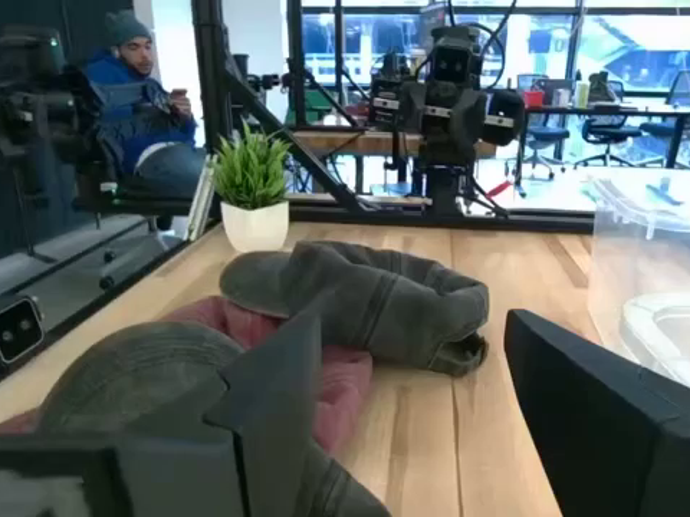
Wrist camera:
which is deeper pixel 259,219 or pixel 417,447
Reply in plain English.
Answer: It would be pixel 259,219.
What depth does the camera see pixel 433,62 at? Reply in plain English.
Answer: About 22.2 in.
Give me the range from the camera to pixel 546,388. Reply in plain English.
Answer: 3.3 in.
Depth to pixel 51,328, please. Reply in plain English.
Answer: About 18.5 in.
quick q: pixel 140,183 under 50 in from the cam?
Answer: Yes.
